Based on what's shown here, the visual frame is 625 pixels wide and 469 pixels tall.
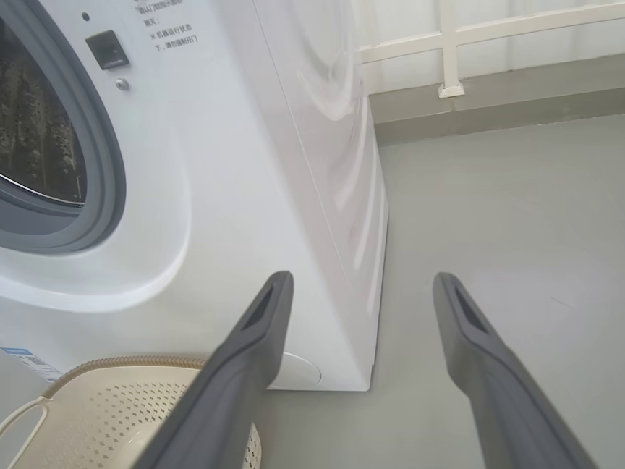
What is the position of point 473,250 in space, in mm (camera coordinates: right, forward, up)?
(298, 630, -29)

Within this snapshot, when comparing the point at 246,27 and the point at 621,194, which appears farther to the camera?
the point at 621,194

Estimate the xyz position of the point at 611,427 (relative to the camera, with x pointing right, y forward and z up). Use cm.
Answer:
(33.6, 34.8, -21.7)

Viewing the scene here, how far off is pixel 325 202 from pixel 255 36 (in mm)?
155

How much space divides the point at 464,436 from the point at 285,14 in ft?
1.549

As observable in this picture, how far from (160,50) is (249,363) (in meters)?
0.221

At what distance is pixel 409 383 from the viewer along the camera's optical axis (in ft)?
1.554

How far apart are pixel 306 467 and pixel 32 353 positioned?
47.3cm

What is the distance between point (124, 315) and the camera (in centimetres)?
44.8

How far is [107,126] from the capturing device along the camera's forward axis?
29.8 cm

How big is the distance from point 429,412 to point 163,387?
0.361 metres

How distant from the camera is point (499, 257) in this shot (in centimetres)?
59.6

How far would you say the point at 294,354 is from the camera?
42.2cm

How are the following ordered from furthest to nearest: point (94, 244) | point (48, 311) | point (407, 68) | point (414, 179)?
point (407, 68), point (414, 179), point (48, 311), point (94, 244)

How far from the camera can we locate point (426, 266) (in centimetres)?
63.2

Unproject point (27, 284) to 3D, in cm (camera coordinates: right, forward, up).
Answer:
(-35.7, 48.2, -6.4)

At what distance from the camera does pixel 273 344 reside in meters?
0.084

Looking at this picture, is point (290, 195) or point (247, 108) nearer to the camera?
point (247, 108)

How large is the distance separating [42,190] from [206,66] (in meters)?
0.416

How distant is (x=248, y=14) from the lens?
0.783 feet

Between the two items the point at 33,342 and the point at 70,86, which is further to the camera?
the point at 33,342

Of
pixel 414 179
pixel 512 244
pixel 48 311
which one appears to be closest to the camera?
pixel 48 311

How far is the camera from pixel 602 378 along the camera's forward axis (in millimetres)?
390
